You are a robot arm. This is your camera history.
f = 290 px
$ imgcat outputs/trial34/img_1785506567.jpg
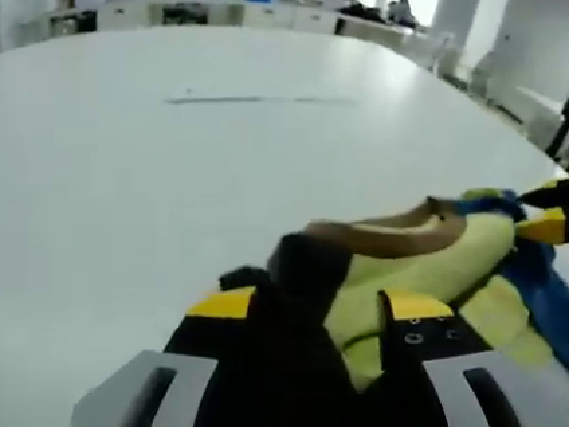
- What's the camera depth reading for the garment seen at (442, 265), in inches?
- 6.1 inches.
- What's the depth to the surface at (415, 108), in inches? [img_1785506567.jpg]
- 17.2 inches.
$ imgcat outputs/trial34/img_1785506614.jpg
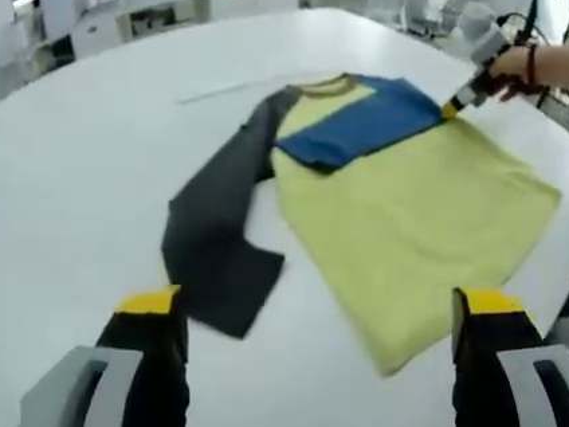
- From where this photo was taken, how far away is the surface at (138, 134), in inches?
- 15.3 inches.
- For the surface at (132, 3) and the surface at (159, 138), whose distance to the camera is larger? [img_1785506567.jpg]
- The surface at (132, 3).
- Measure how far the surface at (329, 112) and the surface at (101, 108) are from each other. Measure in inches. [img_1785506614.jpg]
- 17.5 inches.
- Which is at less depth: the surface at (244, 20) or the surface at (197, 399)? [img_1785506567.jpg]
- The surface at (197, 399).
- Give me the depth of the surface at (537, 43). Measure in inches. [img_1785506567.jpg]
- 95.2 inches.
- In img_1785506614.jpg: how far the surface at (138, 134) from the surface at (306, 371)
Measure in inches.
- 15.2 inches.
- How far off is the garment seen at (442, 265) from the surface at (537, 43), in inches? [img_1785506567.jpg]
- 196.4 inches.
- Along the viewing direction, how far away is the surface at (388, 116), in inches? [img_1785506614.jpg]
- 15.6 inches.
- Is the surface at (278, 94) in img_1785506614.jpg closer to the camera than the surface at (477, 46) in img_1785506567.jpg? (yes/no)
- Yes.
